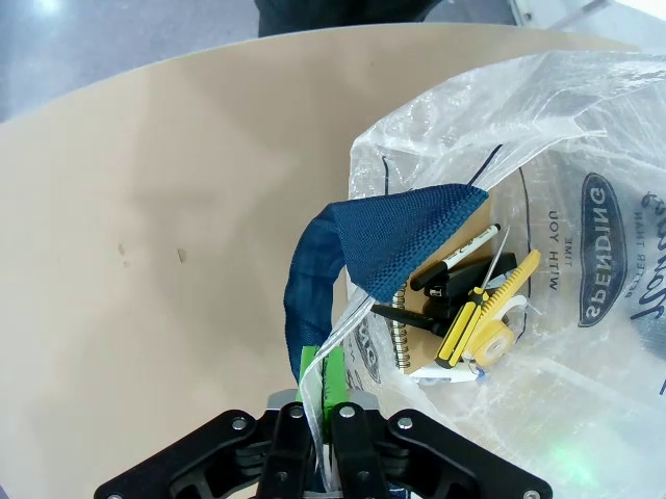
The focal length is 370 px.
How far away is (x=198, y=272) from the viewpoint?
0.256 m

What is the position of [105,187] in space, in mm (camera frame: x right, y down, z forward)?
(-172, -60, 234)

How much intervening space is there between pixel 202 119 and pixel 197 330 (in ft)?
0.509

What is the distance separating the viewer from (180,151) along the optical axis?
24.1 centimetres

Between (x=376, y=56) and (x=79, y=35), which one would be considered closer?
(x=376, y=56)

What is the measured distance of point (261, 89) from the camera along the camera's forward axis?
24.9 centimetres

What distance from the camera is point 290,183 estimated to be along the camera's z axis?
26.4cm

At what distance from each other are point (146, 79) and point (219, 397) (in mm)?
249

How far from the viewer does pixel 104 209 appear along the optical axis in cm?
23.7

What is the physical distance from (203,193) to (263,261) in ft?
0.213

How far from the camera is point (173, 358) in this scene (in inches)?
10.33

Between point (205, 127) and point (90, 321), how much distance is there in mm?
172

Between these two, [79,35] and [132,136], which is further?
[79,35]

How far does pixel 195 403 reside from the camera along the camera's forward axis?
269 mm

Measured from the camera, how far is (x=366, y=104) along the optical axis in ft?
0.859

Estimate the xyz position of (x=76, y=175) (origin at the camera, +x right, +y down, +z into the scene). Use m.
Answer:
(-0.199, -0.071, 0.229)

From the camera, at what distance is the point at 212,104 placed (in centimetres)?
24.2

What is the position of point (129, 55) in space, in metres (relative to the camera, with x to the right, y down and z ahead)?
(-0.617, -0.625, 0.852)

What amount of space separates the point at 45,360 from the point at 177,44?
1006mm

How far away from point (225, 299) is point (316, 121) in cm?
14.7
